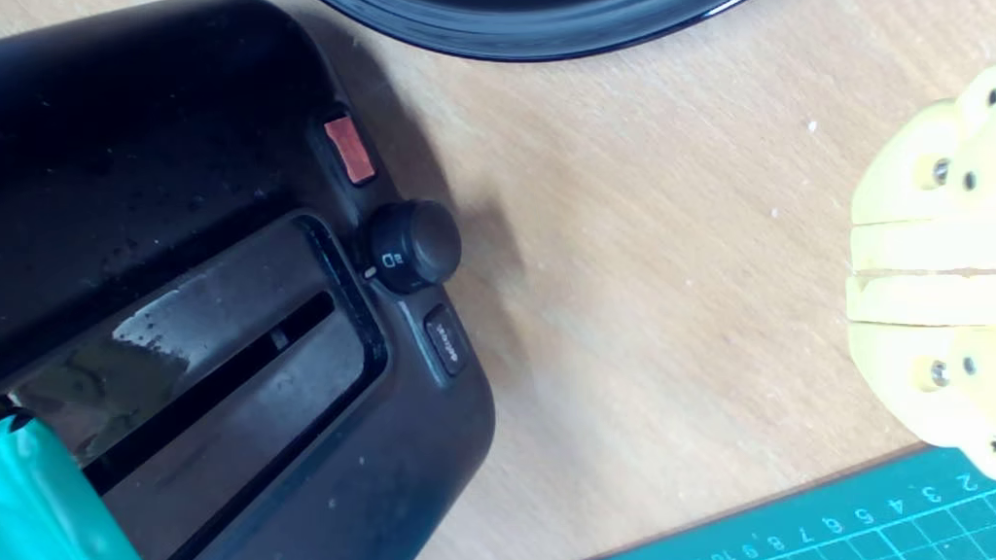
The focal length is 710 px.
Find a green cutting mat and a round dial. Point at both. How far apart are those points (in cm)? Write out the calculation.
Green cutting mat: pixel (821, 550), depth ≈ 37.1 cm
Round dial: pixel (412, 245), depth ≈ 32.3 cm
Difference across the image ≈ 25.8 cm
Depth difference = 37.1 - 32.3 = 4.8 cm
Total distance = √(difference across the image² + depth difference²) = √(25.8² + 4.8²) = 26.2 cm
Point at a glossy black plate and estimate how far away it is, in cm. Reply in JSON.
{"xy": [530, 8], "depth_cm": 31.9}
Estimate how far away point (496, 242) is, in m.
0.391
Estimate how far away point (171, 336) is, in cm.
25.4
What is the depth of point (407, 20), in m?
0.346
